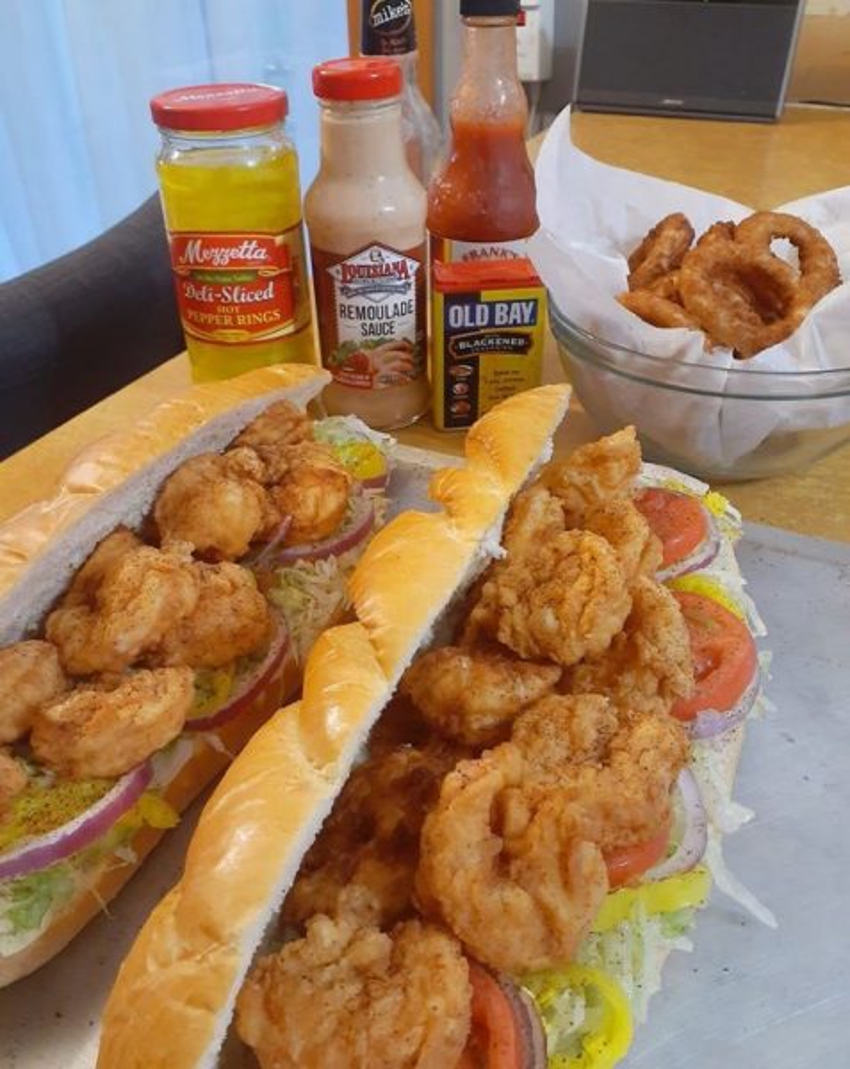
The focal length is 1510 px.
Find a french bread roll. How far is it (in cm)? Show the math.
Location: (312, 754)
Endpoints: (120, 1064), (531, 391)
Apparent size = √((531 − 120)² + (1064 − 391)²) = 789 px
Real size ≈ 26.0 cm
Distance from the camera = focal length × real size / apparent size = 1510 × 26.0 / 789 = 49.8 cm
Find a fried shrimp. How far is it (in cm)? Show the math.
Location: (508, 868)
Endpoints: (460, 765), (553, 966)
Apparent size = √((553 − 460)² + (966 − 765)²) = 221 px
Real size ≈ 7.3 cm
Distance from the camera = focal length × real size / apparent size = 1510 × 7.3 / 221 = 49.9 cm
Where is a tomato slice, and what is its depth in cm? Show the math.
Location: (715, 656)
Endpoints: (710, 597), (719, 711)
Apparent size = √((719 − 710)² + (711 − 597)²) = 114 px
Real size ≈ 4.5 cm
Distance from the camera = focal length × real size / apparent size = 1510 × 4.5 / 114 = 59.6 cm
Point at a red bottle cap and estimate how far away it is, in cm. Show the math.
Location: (220, 107)
Endpoints: (150, 111), (287, 104)
Apparent size = √((287 − 150)² + (111 − 104)²) = 137 px
Real size ≈ 6.2 cm
Distance from the camera = focal length × real size / apparent size = 1510 × 6.2 / 137 = 68.3 cm
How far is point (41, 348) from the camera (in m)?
0.858
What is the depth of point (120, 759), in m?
0.561
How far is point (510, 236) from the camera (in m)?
0.724
